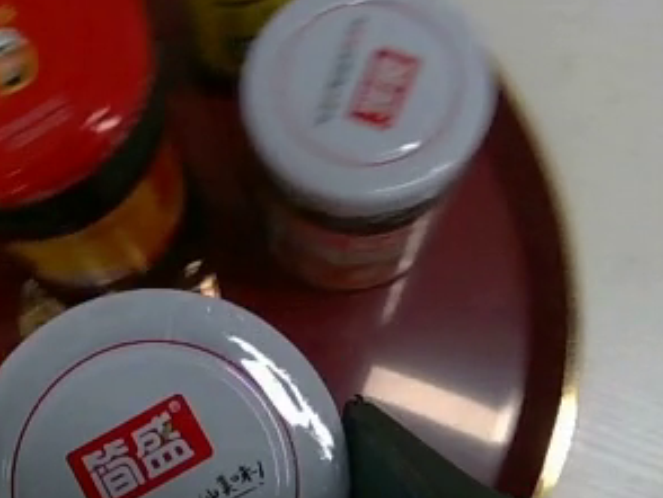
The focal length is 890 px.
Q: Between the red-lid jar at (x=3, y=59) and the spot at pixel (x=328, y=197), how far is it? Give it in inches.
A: 3.3 inches
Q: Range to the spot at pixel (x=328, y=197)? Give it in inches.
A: 8.8 inches
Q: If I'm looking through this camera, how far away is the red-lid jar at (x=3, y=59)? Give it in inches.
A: 7.3 inches
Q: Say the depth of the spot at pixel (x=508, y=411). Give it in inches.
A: 11.8 inches
